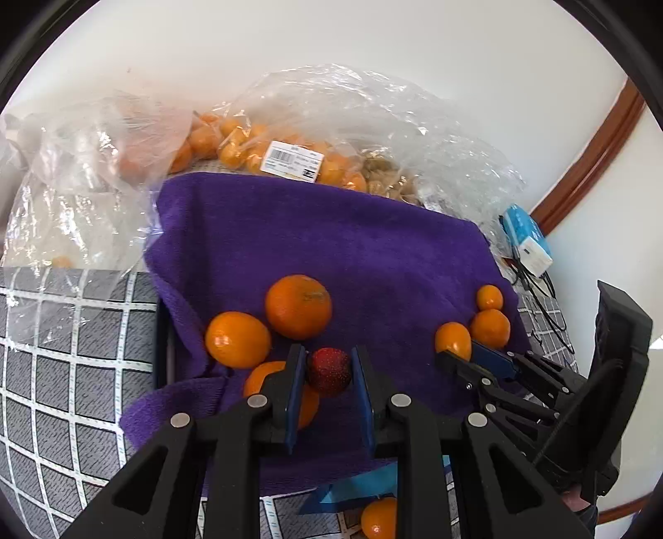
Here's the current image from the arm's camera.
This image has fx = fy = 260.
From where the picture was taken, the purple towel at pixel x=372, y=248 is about 0.235 meters away.
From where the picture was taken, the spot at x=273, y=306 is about 0.143 meters away.
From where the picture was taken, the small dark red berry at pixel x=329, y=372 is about 0.106 meters away.
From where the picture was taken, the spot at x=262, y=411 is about 0.073 meters away.
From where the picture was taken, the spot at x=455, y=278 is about 0.262 meters away.
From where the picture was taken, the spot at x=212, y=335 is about 0.122 meters away.
